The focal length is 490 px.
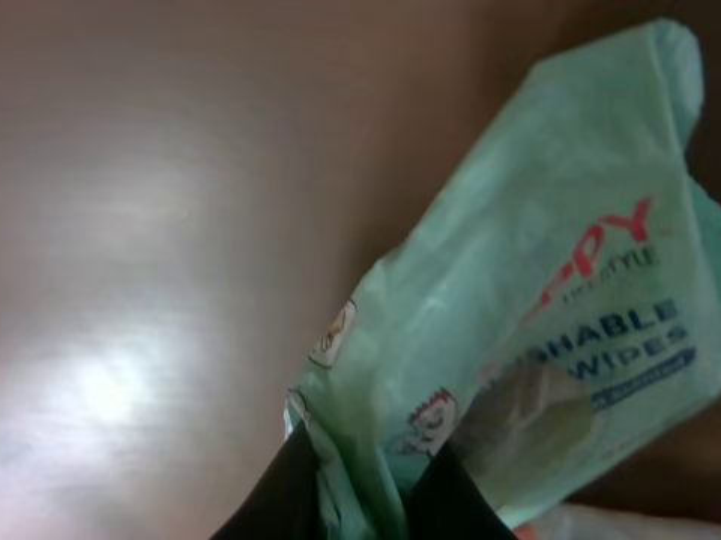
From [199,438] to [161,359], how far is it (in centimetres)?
2.1

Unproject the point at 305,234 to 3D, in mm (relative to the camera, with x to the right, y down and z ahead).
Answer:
(-11, -7, 101)

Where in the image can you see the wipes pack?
[547, 299]

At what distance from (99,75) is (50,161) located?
0.020 m

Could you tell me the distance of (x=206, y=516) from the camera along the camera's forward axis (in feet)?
0.387

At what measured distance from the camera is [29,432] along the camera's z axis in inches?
4.46

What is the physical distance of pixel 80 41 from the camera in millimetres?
92

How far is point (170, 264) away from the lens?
0.337ft

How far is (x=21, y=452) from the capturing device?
4.51 inches

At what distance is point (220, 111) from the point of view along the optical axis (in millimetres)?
95

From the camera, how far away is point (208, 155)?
97 millimetres

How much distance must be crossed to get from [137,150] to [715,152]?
0.115m

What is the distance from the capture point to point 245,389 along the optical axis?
0.109 meters

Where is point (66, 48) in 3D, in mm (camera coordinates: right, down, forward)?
(-57, -43, 92)

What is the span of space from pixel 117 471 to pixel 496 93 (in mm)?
120
